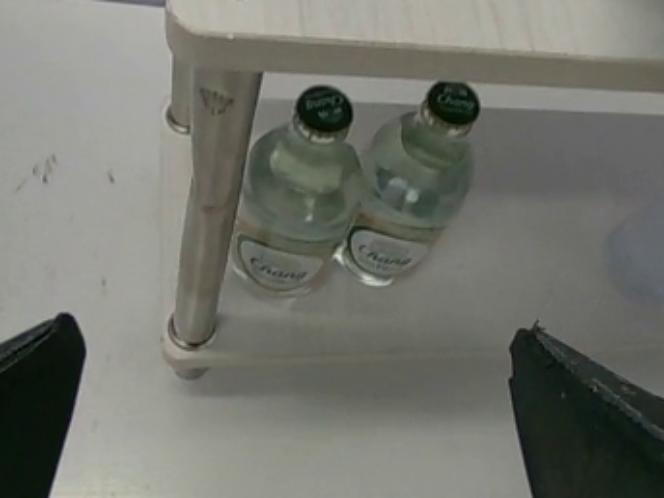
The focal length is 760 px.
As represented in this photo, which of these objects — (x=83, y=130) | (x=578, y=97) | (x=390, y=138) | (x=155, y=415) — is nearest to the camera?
(x=390, y=138)

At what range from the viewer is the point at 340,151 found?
38.3 cm

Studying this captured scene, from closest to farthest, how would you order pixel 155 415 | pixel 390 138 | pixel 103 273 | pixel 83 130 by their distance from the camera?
1. pixel 390 138
2. pixel 155 415
3. pixel 103 273
4. pixel 83 130

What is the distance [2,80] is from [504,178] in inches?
15.63

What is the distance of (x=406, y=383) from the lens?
54.7 cm

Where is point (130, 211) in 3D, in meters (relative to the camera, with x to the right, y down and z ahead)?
(-0.150, -0.028, 0.562)

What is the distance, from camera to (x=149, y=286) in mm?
539

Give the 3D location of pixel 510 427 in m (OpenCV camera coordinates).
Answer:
(0.129, 0.129, 0.548)

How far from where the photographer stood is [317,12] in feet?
0.734

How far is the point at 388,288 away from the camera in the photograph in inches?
19.92

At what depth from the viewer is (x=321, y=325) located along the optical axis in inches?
19.09

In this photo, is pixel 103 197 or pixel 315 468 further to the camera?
pixel 103 197

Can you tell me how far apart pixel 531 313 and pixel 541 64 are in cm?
30.9

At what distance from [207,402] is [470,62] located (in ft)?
1.130

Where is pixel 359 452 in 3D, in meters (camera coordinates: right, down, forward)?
(0.019, 0.139, 0.517)

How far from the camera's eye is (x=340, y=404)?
0.530 metres

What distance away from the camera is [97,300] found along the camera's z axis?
0.526 metres

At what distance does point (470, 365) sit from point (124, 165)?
0.992 ft

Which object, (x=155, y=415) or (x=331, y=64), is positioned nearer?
(x=331, y=64)

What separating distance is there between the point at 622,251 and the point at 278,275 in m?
0.255

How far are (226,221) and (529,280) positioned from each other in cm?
27.6

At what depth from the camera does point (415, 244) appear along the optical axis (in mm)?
443

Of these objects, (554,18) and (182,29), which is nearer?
(182,29)
